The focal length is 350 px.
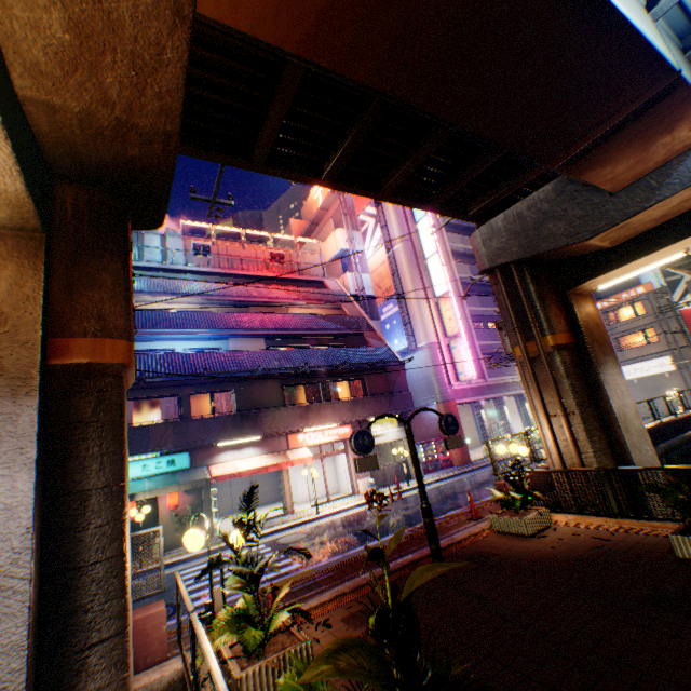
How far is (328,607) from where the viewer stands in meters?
6.71

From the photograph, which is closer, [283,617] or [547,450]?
[283,617]

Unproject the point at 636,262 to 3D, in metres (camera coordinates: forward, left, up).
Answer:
(9.51, -8.01, 2.27)

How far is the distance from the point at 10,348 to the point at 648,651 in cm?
817

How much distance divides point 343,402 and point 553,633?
15581 mm

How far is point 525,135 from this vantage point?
20.4 ft

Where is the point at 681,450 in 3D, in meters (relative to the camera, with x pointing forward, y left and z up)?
(15.99, -15.57, -4.87)

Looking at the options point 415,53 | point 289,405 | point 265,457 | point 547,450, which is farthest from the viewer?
point 289,405

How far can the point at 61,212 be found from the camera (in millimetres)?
4816

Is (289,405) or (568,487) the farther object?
(289,405)

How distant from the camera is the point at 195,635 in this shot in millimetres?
4492

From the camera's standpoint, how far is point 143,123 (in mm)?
3865

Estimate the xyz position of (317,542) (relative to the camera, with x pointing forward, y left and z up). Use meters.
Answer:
(12.73, 1.01, -7.26)

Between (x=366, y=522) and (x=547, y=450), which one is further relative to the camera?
(x=366, y=522)

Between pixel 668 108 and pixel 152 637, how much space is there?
1303cm

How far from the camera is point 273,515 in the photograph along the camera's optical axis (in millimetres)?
17812

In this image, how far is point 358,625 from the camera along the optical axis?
5.87 m

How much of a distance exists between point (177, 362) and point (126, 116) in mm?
14839

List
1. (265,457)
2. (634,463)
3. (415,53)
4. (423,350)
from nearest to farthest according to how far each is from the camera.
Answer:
(415,53) → (634,463) → (265,457) → (423,350)

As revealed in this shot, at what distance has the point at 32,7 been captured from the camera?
278 centimetres

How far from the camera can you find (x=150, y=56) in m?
3.26

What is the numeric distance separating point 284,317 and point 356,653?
843 inches

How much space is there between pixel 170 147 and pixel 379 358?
19261mm
